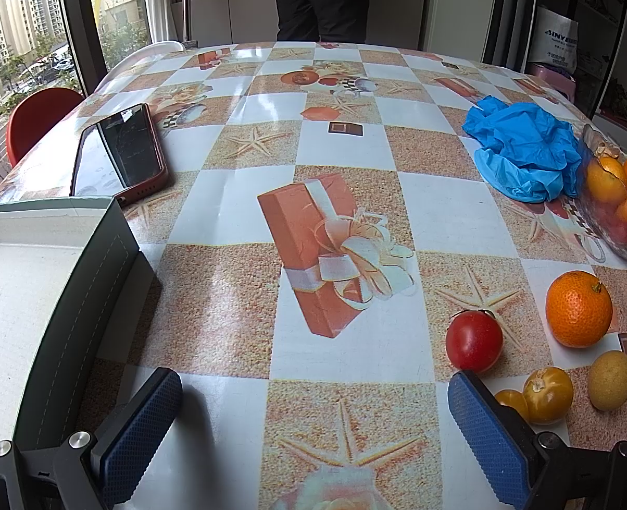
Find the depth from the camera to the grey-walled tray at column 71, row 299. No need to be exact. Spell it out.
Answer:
Ninety-seven millimetres.
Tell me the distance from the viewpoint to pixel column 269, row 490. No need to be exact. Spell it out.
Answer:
Eighty-four millimetres.
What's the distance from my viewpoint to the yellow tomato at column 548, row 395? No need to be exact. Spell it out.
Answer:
Eighty-five millimetres.
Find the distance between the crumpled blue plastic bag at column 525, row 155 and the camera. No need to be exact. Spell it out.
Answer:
One hundred eighty millimetres.
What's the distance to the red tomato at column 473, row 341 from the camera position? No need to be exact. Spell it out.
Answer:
One hundred one millimetres.
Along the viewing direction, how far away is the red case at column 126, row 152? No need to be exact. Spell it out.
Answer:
Two hundred four millimetres.
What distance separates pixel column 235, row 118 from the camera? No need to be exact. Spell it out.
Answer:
Two hundred forty-five millimetres.
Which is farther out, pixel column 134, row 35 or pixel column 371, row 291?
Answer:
Pixel column 134, row 35.
